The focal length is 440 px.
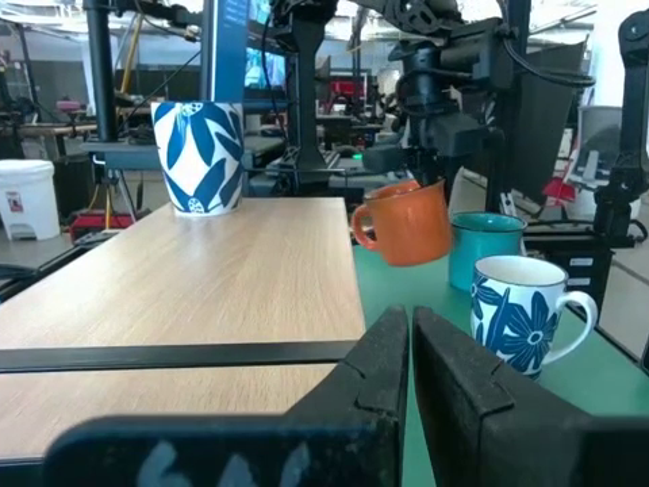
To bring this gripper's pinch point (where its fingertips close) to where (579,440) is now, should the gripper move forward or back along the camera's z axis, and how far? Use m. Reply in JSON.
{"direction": "back", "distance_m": 0.073}

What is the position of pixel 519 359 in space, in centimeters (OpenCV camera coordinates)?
(17.7, 10.5, 37.9)

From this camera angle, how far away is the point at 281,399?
0.161 m

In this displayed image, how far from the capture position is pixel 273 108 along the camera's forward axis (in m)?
1.154

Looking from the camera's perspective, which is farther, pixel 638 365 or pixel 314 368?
pixel 638 365

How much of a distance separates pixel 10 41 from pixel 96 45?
4.427 m

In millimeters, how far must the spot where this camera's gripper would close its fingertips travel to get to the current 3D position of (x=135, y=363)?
132

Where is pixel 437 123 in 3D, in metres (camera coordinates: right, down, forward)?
(0.136, -0.144, 0.517)

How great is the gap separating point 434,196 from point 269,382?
0.397 m

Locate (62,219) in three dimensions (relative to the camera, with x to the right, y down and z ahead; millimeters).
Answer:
(-2151, -195, 3840)

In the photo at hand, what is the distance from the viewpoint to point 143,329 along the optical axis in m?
0.219

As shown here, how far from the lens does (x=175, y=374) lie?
0.595 feet

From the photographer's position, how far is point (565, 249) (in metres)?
0.723

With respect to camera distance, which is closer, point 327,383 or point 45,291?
point 327,383

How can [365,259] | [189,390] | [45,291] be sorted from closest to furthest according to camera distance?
[189,390]
[45,291]
[365,259]

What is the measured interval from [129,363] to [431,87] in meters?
0.452

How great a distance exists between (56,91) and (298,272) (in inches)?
211.11

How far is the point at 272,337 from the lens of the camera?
0.205 meters

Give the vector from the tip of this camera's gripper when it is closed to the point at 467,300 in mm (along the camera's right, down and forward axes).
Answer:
(171, 57, 467)

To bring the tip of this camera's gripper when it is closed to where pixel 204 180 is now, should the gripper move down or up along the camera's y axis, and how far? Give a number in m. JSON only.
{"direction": "up", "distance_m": 0.079}

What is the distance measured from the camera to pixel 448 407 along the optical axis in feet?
0.234

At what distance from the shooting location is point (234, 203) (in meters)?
0.458

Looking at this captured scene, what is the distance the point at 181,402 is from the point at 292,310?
0.269 feet

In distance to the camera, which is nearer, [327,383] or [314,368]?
[327,383]

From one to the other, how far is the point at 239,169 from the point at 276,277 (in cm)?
20.5

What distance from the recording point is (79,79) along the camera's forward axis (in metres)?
4.725

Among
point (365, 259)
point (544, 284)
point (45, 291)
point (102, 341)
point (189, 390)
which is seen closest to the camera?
point (189, 390)
